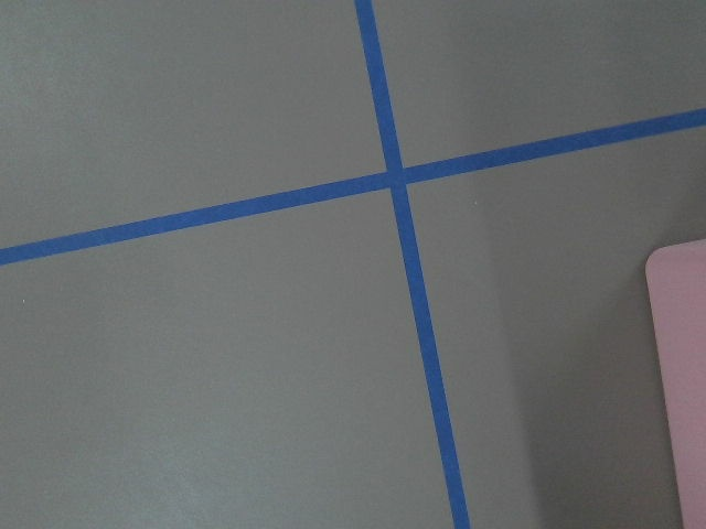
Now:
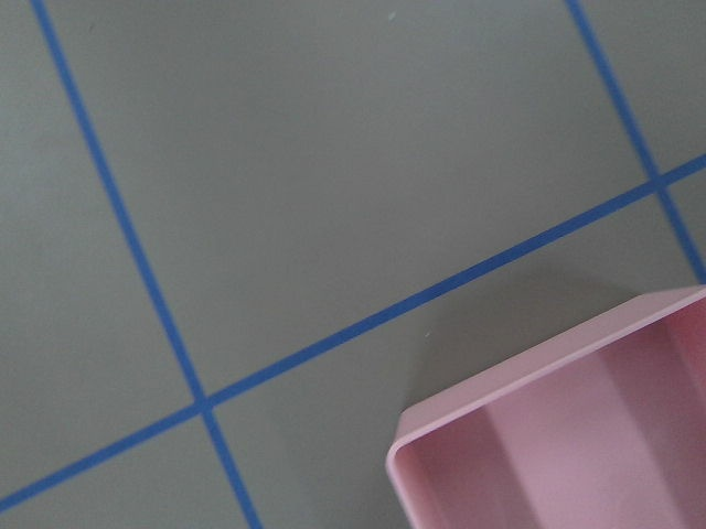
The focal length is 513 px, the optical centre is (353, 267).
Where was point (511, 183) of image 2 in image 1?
out of view
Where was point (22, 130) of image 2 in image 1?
out of view
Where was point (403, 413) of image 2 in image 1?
[655, 254]
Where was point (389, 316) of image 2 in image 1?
[667, 128]
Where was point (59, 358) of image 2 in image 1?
[212, 71]
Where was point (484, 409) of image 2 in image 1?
out of view
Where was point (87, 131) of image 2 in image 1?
out of view
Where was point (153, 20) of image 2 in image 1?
out of view
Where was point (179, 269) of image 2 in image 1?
out of view
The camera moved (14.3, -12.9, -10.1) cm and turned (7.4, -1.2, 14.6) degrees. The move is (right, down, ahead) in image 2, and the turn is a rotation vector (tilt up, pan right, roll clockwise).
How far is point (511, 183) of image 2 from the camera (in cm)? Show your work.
Same point in image 1: out of view, so can't triangulate
Depth by eye: about 41.4 cm
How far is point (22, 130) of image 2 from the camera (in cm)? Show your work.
Same point in image 1: out of view, so can't triangulate
Depth by eye: about 43.4 cm
